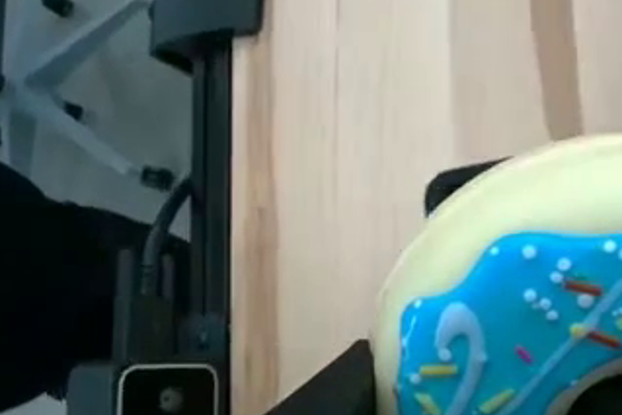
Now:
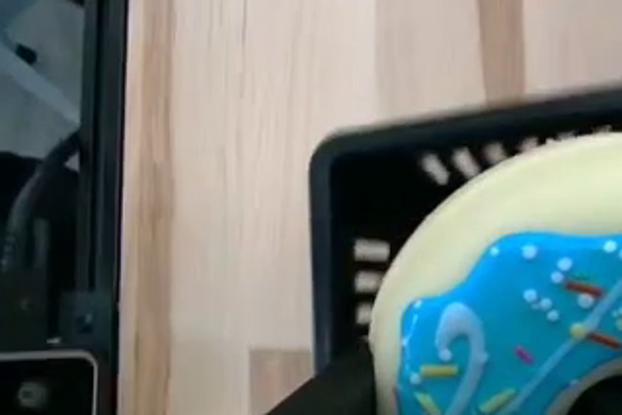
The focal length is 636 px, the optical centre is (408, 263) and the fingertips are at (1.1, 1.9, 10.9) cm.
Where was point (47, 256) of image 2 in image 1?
[173, 285]
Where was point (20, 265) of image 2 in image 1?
[154, 293]
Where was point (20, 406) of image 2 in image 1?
[161, 409]
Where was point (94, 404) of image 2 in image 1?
[215, 407]
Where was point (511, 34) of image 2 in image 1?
[569, 88]
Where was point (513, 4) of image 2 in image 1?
[569, 64]
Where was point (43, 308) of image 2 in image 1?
[169, 329]
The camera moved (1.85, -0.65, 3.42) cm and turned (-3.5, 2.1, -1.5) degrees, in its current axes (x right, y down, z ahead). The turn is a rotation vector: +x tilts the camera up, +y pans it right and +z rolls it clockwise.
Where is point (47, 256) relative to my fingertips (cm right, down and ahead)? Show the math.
Match in image 1: (173, 285)
Lens distortion: small
Without the rotation = (173, 285) rotated by (3.5, -2.1, 1.5) degrees = (146, 240)
Shift in x = 146 - 47 = 99 px
Pixels from centre = 146 - 408 = -262 px
Depth = (focal length * move right - pixels from centre * move ahead) / shift = (636 * 1.85 - (-262) * 3.42) / 99 = (1176.6 - (-896.04)) / 99 = 2072.64 / 99 = 20.9 cm
Right of the camera = (x - centre x) * depth / focal length = (47 - 408) * 20.9 / 636 = -11.9 cm
Down from the camera = (y - centre y) * depth / focal length = (256 - 263) * 20.9 / 636 = -0.2 cm
From the fingertips = (right, down, depth) - fingertips = (-11.9, -0.2, 20.9) - (1.1, 1.9, 10.9) = (-13.0, -2.1, 10.0) cm
Would closing now pinch that exact spot? no
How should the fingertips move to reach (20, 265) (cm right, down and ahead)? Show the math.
Match in image 1: (154, 293)
Lens distortion: small
Without the rotation = (154, 293) rotated by (3.5, -2.1, 1.5) degrees = (127, 247)
Shift in x = 127 - 20 = 107 px
Pixels from centre = 127 - 408 = -281 px
Depth = (focal length * move right - pixels from centre * move ahead) / shift = (636 * 1.85 - (-281) * 3.42) / 107 = (1176.6 - (-961.02)) / 107 = 2137.62 / 107 = 20.0 cm
Right of the camera = (x - centre x) * depth / focal length = (20 - 408) * 20.0 / 636 = -12.2 cm
Down from the camera = (y - centre y) * depth / focal length = (265 - 263) * 20.0 / 636 = 0.1 cm
From the fingertips = (right, down, depth) - fingertips = (-12.2, 0.1, 20.0) - (1.1, 1.9, 10.9) = (-13.3, -1.8, 9.1) cm
Would closing now pinch that exact spot? no
